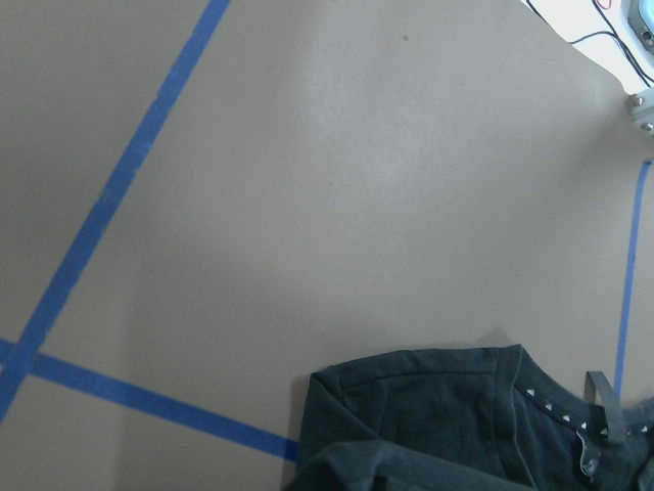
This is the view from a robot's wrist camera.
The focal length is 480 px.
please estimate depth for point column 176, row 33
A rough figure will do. Approx. 27cm.
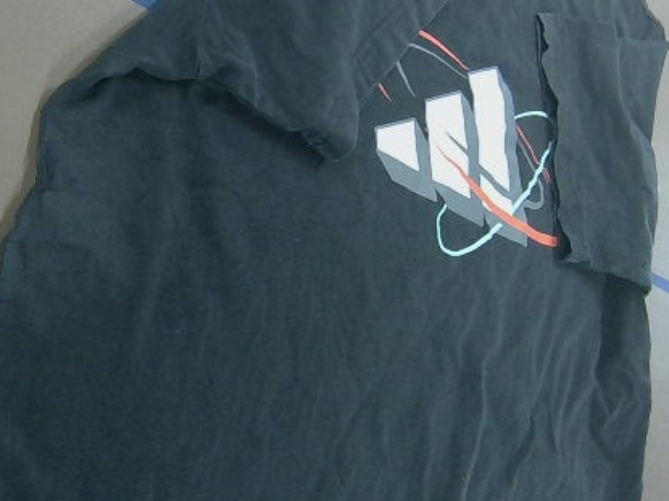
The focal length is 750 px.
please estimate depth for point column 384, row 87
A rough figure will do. Approx. 45cm.
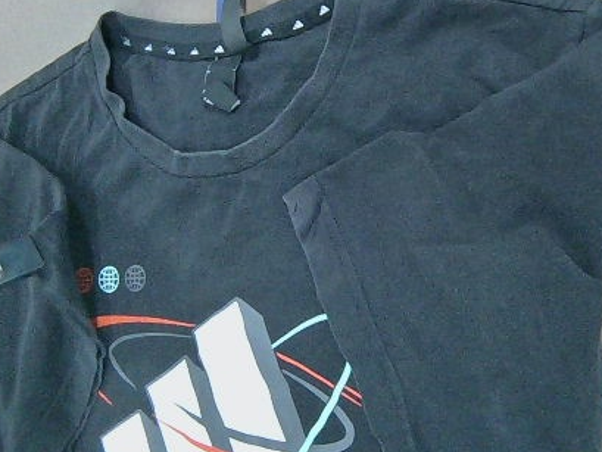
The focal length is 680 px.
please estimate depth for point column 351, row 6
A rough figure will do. Approx. 39cm.
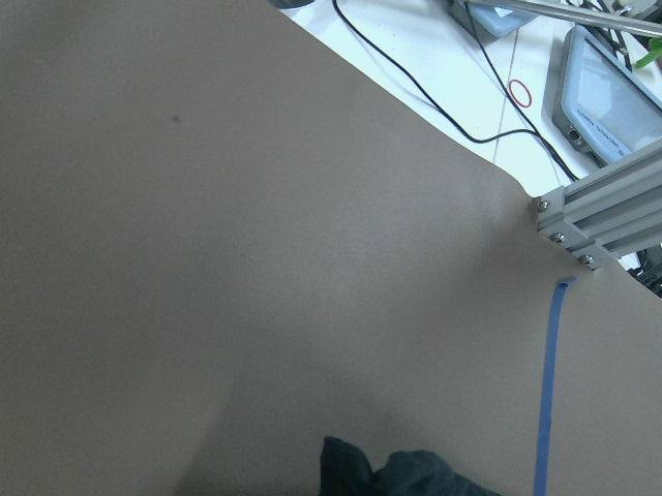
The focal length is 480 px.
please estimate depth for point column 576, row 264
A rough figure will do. Approx. 37cm.
